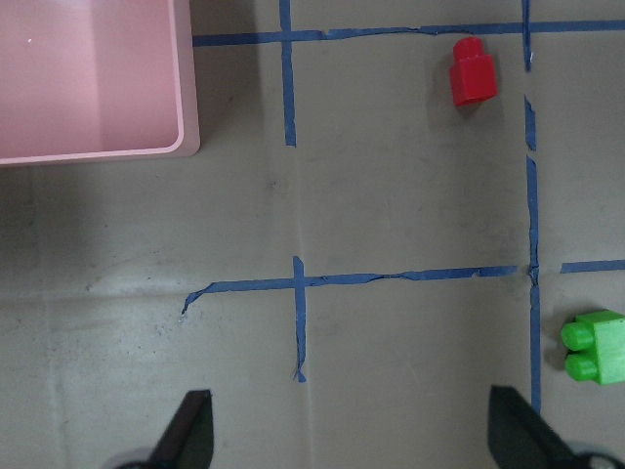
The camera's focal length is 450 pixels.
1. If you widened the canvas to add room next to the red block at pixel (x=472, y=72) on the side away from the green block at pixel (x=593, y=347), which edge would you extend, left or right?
Left
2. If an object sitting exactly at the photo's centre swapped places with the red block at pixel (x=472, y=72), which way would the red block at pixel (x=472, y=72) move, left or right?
Left
